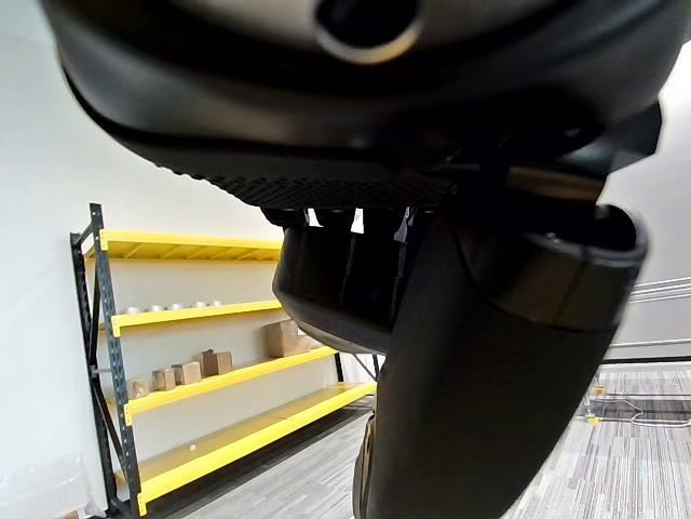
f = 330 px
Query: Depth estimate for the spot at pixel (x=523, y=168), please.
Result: 6 cm
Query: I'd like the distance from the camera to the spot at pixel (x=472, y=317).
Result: 7 cm
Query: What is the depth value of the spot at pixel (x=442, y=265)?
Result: 7 cm
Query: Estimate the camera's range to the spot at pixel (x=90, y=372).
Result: 159 cm
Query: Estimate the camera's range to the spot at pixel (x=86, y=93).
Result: 6 cm
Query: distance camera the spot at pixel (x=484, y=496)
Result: 9 cm
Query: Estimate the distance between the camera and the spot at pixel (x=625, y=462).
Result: 123 cm
